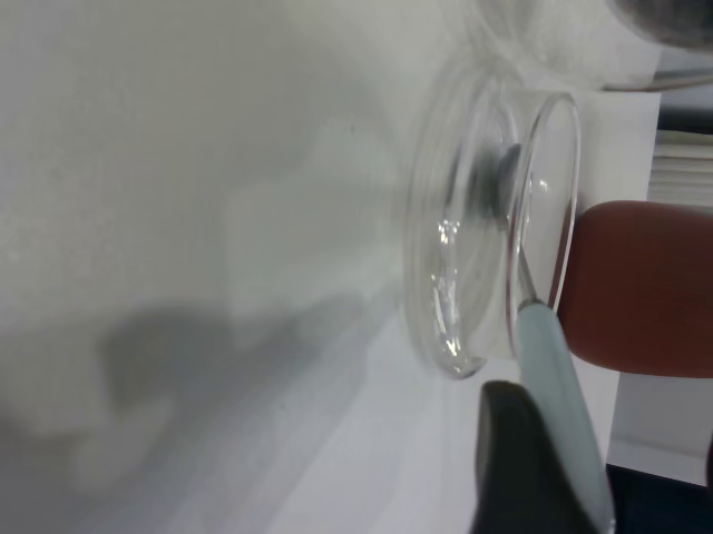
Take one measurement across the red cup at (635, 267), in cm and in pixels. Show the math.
True size ≈ 9.0 cm
Edge pixels: (635, 201), (635, 373)
Size in the image = 373 − 201 = 172 px
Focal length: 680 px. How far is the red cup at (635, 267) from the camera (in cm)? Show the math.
Distance = focal length × true size ÷ size in the image = 680 × 9.0 ÷ 172 = 35.6 cm
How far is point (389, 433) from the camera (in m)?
0.175
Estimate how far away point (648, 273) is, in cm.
33.4
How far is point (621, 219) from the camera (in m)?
0.351
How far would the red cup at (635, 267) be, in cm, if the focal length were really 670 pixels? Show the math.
Distance = focal length × true size ÷ size in the image = 670 × 9.0 ÷ 172 = 35.1 cm
